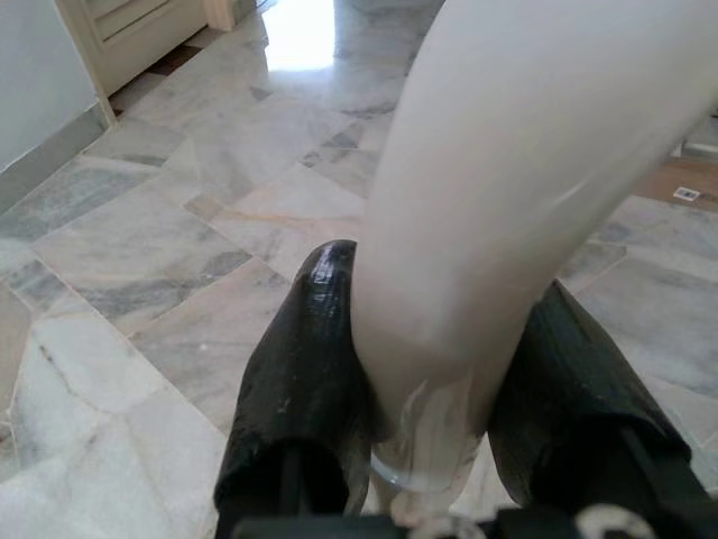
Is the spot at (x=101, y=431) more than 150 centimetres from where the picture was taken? Nope
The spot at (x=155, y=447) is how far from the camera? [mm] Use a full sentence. Looking through the camera, the spot at (x=155, y=447) is about 759 millimetres away.
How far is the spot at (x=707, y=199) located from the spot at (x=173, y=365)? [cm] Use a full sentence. The estimated distance from the spot at (x=173, y=365) to the spot at (x=707, y=199) is 128.3 centimetres.
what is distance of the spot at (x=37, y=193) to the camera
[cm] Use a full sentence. The distance between the lens and the spot at (x=37, y=193) is 115.6 centimetres.
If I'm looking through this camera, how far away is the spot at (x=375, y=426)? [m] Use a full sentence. Relative to the camera, the spot at (x=375, y=426) sits at a depth of 0.068 metres.
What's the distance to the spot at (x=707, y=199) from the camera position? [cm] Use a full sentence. In this image, the depth of the spot at (x=707, y=199) is roughly 110.9 centimetres.
